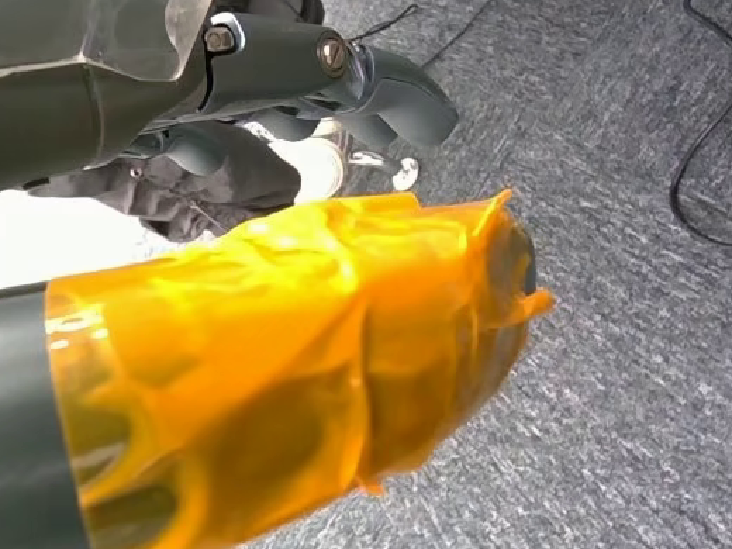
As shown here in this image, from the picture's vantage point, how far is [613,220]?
0.618m

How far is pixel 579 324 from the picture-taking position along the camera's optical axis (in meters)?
0.616

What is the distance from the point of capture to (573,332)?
0.617 meters

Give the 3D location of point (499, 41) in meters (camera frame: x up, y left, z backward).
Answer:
(0.290, -0.162, -0.782)

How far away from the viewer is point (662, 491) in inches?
20.70

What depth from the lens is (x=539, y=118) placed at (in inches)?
27.86

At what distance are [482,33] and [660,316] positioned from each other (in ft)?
1.433

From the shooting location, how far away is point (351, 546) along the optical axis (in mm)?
746

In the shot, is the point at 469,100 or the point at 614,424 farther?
the point at 469,100

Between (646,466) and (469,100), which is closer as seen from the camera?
(646,466)

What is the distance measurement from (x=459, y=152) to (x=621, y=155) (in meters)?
0.207

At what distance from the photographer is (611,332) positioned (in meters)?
0.592

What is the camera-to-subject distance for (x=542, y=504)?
0.593 metres

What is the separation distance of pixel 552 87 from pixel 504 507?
452mm

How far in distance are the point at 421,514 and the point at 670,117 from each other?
476 millimetres

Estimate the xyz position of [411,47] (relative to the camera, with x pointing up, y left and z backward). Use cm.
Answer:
(33.1, -6.4, -90.0)

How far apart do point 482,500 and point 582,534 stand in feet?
0.349

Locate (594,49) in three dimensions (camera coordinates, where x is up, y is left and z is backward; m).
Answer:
(0.239, -0.240, -0.680)

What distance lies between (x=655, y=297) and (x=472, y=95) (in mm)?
353

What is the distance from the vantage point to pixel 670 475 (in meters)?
0.525
